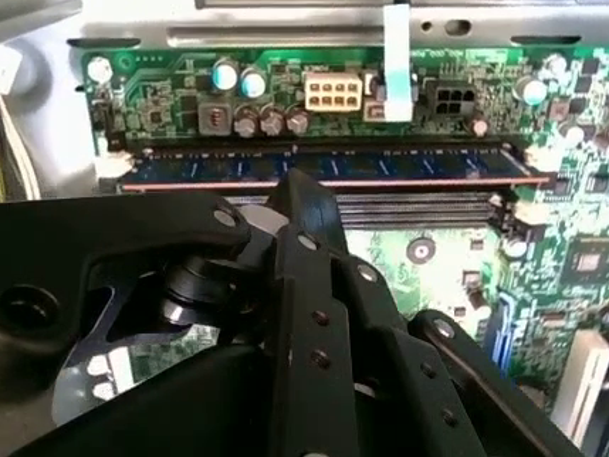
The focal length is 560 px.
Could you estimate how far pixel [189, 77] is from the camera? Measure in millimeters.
Roughly 190 mm.
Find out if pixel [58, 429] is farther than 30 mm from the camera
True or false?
True.
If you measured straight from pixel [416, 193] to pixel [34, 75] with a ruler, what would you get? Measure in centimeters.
Roughly 14.6 cm.
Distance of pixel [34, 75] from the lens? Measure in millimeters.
Roughly 197 mm.
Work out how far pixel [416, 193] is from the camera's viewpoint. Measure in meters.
Roughly 0.210 m.
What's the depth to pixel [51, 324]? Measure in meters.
Roughly 0.068 m.
